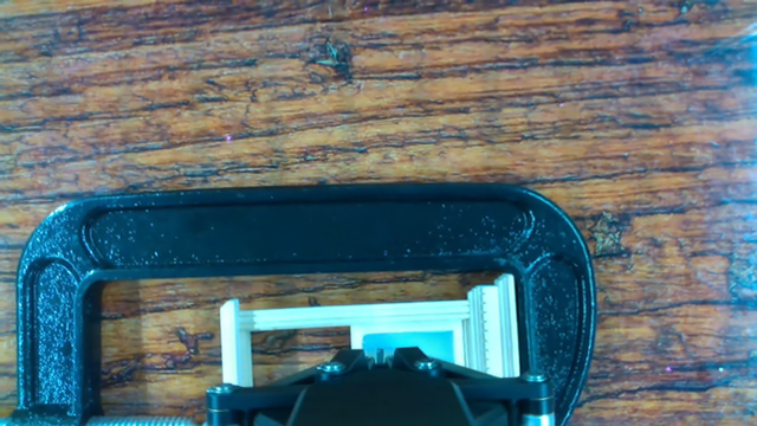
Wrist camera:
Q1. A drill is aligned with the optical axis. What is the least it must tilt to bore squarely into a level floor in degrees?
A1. 2

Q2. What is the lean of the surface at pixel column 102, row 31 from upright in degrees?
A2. 90

